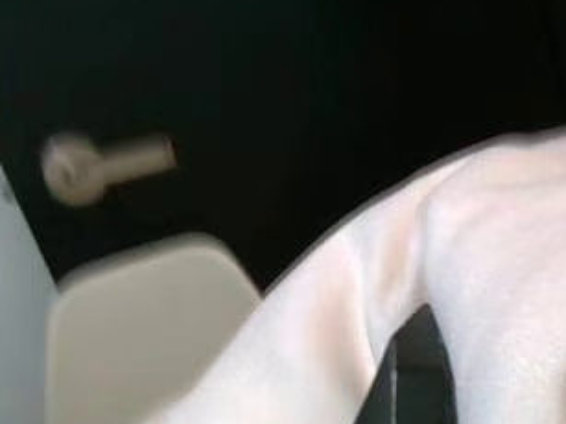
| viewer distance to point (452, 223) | 4 inches |
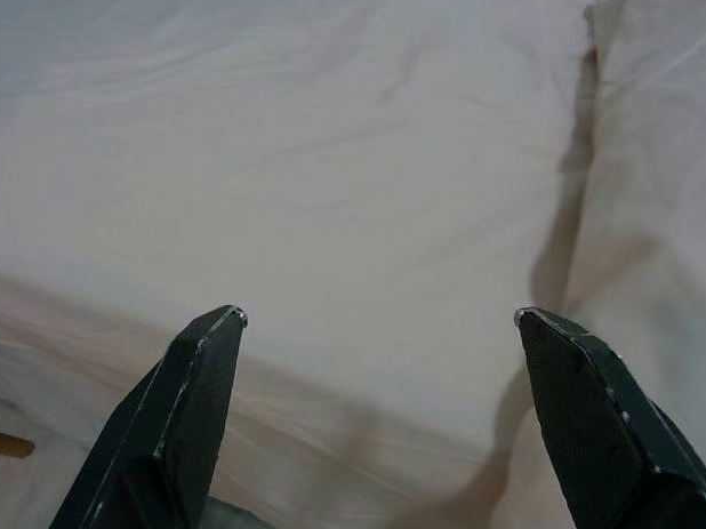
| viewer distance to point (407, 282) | 11 inches |
